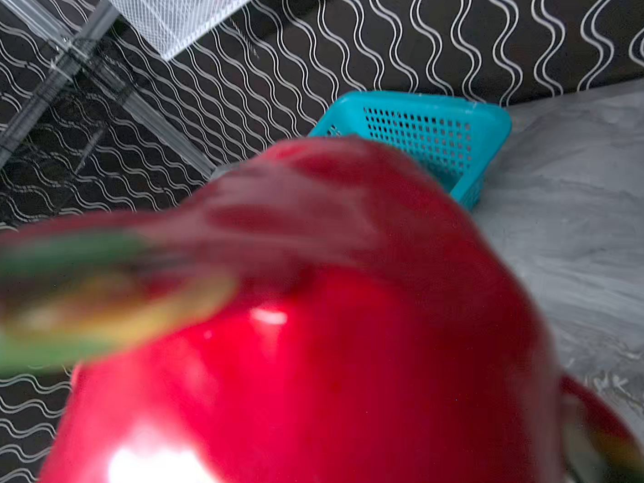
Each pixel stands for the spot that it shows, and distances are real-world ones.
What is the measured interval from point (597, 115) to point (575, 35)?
0.091m

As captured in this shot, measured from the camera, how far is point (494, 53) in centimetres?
43.5

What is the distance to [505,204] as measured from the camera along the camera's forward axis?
0.408 metres

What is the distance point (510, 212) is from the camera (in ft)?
1.312

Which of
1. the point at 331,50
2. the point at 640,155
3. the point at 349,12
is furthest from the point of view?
the point at 331,50

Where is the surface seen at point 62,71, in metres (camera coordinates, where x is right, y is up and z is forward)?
(-0.562, 0.343, 0.594)

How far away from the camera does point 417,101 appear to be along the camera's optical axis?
1.300ft

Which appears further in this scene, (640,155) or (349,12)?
(349,12)

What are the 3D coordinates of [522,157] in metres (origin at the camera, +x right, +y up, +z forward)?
(0.252, 0.100, 0.424)

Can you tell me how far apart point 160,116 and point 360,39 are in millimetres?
567

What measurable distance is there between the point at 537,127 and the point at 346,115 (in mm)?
252

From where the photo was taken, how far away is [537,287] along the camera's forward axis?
1.147 feet

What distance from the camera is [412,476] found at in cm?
6.7

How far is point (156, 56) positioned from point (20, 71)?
10.90 inches

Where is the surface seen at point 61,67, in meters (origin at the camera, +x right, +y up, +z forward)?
(-0.563, 0.351, 0.593)

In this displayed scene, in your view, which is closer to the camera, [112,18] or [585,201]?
[585,201]

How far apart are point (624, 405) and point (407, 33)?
445 millimetres

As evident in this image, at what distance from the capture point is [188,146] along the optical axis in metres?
0.833

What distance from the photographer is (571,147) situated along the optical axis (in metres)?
0.402

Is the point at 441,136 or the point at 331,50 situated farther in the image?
the point at 331,50

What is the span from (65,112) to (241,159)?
407 mm

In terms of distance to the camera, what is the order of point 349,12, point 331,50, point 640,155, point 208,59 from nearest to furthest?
point 640,155, point 349,12, point 331,50, point 208,59

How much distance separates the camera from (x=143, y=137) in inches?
29.91
